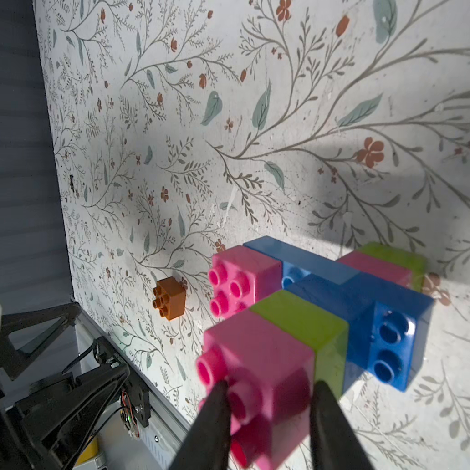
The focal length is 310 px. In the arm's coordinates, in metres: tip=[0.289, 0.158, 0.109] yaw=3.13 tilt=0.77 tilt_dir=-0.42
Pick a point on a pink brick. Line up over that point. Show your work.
Pink brick: pixel (263, 358)
Going straight down, the gripper lands at: (277, 397)
Gap right in the image ≈ 0.000 m
Gap up in the image ≈ 0.015 m
Image right, in the arm's axes = (cos(yaw), sin(yaw)) = (cos(3.13), sin(3.13)) = (-1.000, 0.012)
Image up, in the arm's axes = (-sin(yaw), cos(yaw)) = (-0.012, -1.000)
Move = gap right × image right + gap up × image up = 0.000 × (-1.000, 0.012) + 0.015 × (-0.012, -1.000) = (0.000, -0.015) m
Target = tip + move = (0.289, 0.158) + (0.000, -0.015) = (0.289, 0.143) m
Length of the move = √(0.000² + (-0.015)²) = 0.015 m
Lined up before moving (within 0.02 m)? 0.015 < 0.02, so yes
